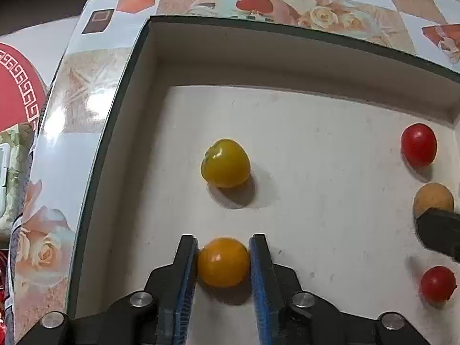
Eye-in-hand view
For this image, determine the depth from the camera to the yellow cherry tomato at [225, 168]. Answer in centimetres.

12.6 centimetres

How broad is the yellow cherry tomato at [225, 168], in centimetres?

2.1 centimetres

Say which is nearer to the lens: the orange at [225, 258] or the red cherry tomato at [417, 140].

The orange

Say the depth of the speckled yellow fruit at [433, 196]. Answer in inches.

4.7 inches

